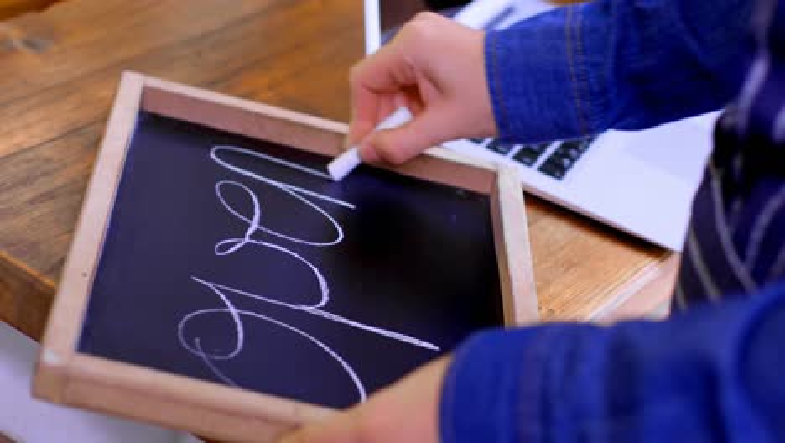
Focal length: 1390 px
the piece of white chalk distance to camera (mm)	932
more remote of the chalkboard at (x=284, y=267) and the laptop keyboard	laptop keyboard
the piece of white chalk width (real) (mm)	11
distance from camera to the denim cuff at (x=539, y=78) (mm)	919
